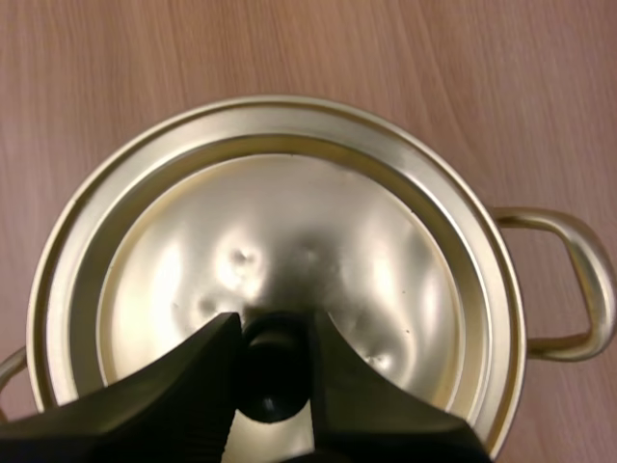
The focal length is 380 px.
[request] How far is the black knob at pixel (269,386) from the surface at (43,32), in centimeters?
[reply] Straight line: 23.5cm.
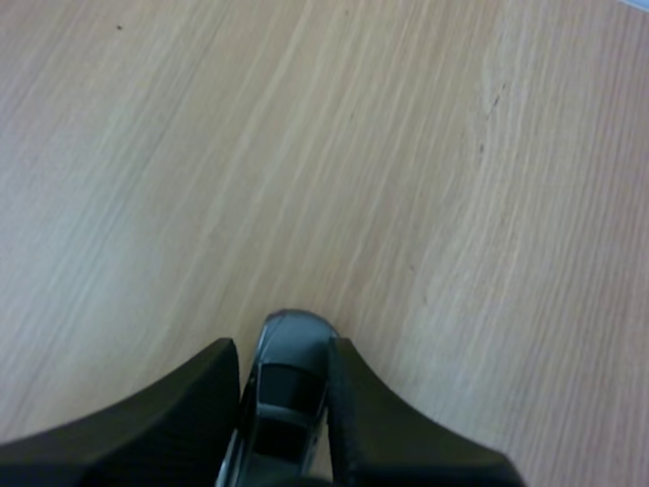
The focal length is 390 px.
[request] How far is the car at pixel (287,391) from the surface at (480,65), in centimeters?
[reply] Straight line: 14.6cm.
